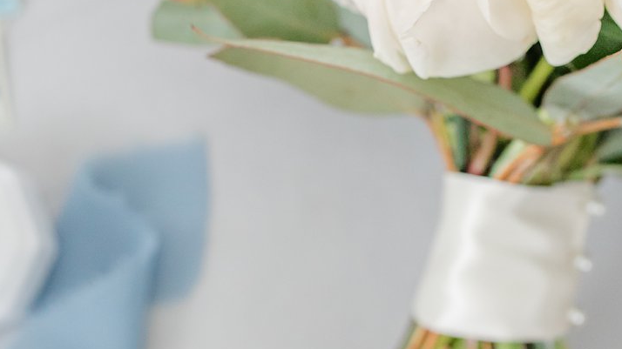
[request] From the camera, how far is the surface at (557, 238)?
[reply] roughly 44.0 cm
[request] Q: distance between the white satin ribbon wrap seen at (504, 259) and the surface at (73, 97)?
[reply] roughly 15.3 cm
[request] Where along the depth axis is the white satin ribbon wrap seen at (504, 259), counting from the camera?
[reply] roughly 43.6 cm
